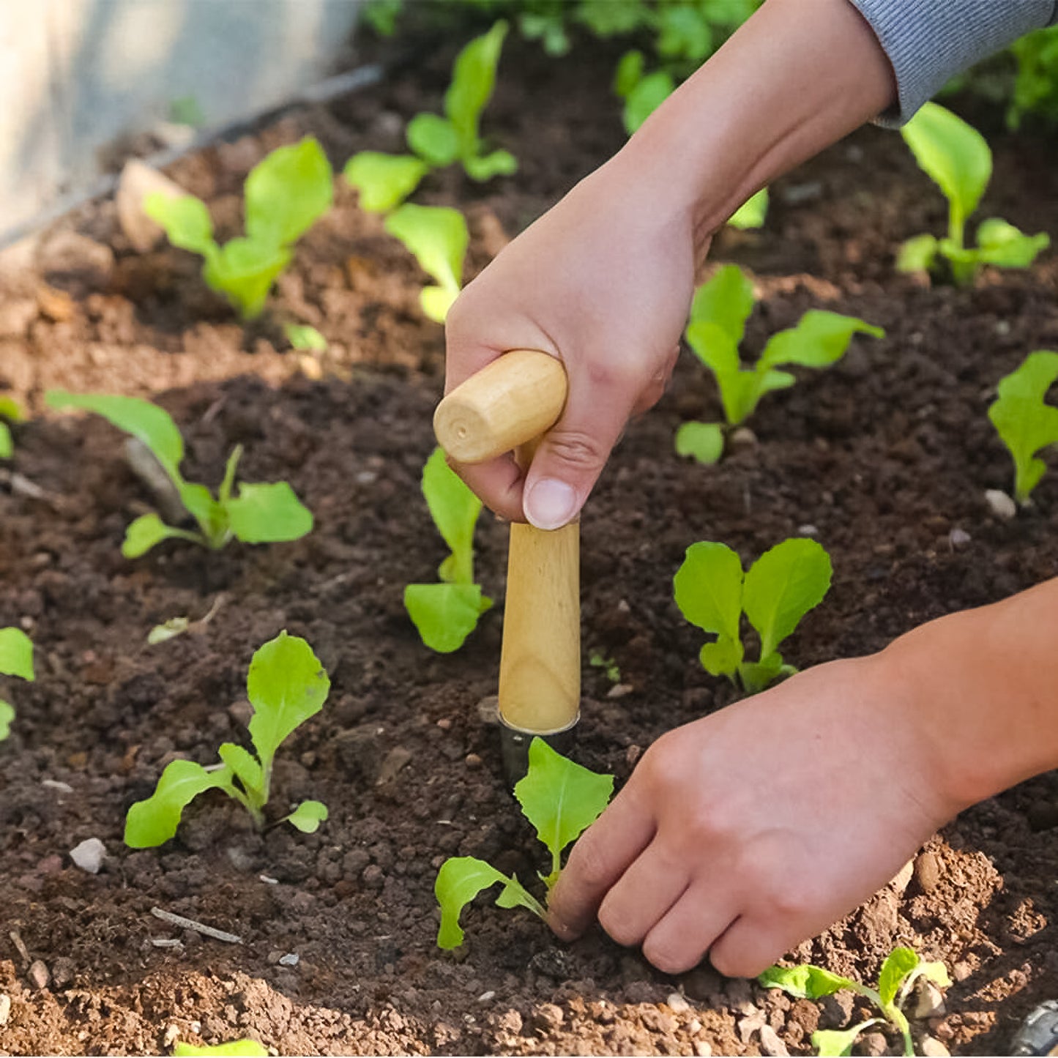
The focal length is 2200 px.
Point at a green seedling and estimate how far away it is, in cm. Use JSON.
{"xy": [197, 499], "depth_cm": 91.7}
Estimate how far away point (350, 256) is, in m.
1.14
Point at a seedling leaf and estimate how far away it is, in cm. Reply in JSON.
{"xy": [560, 799], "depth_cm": 74.5}
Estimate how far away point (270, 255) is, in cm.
107.7
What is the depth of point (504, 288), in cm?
72.4
